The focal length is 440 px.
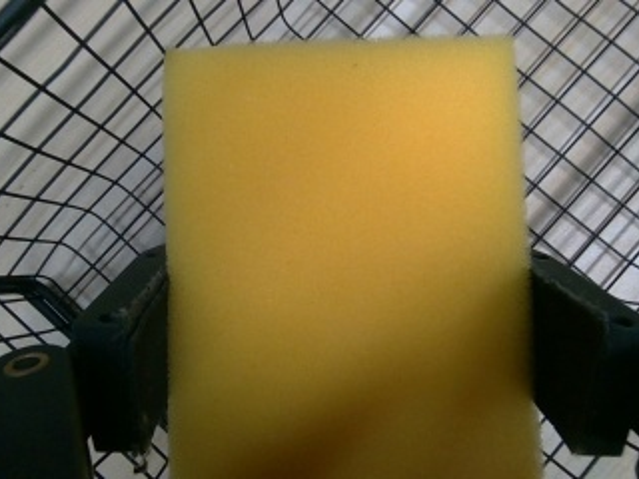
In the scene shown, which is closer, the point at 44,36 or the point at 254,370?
the point at 254,370

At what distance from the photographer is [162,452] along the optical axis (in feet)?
0.421

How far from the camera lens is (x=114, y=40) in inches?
5.82

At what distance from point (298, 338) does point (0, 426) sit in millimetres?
46

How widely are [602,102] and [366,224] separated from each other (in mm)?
116

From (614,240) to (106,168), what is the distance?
17.0 cm

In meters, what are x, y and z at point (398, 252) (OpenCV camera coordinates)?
(0.014, 0.002, 0.081)

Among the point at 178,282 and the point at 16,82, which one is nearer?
the point at 178,282

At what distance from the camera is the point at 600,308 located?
7.0cm

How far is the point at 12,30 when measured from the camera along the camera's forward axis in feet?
0.242

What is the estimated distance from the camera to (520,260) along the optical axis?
0.083m

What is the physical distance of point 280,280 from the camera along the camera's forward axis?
0.080 metres

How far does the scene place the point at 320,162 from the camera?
0.081 meters

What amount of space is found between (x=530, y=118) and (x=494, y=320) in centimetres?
9.3

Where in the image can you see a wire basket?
[628, 150]

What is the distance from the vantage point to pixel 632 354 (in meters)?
0.067

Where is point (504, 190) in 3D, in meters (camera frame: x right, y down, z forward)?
(0.034, -0.009, 0.082)
